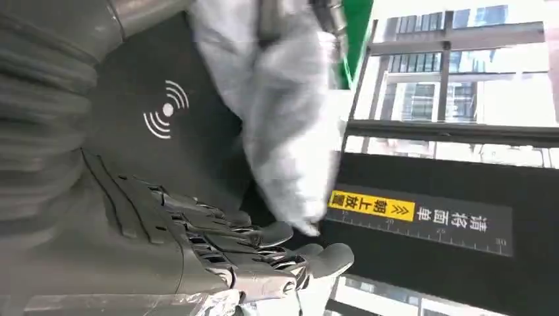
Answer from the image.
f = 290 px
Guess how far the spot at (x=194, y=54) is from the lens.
I'd estimate 30 cm.

